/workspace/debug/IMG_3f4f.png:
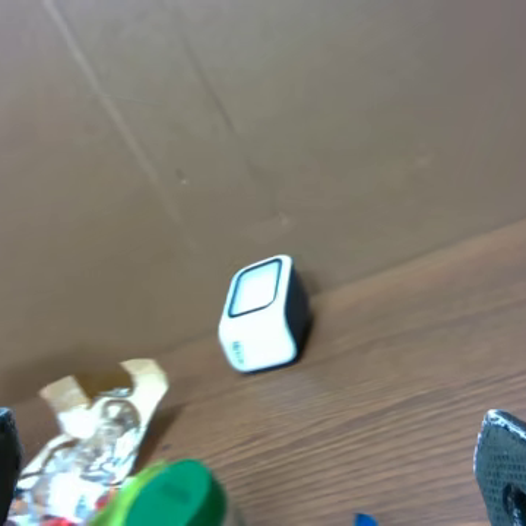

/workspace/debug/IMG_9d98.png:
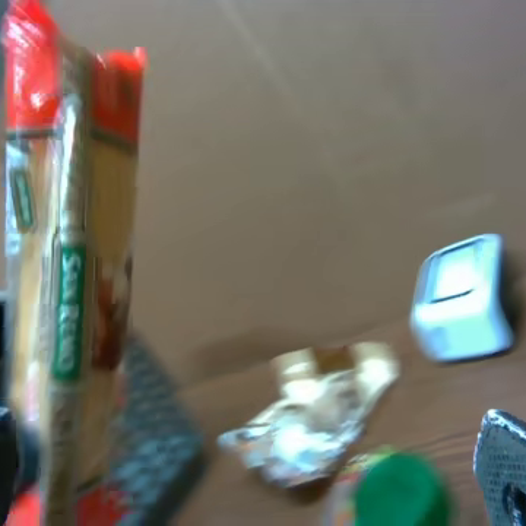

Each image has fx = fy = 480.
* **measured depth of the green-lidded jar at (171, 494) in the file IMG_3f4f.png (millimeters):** 311
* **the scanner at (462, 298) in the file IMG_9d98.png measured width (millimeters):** 92
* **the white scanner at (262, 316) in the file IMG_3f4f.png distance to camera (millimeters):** 534
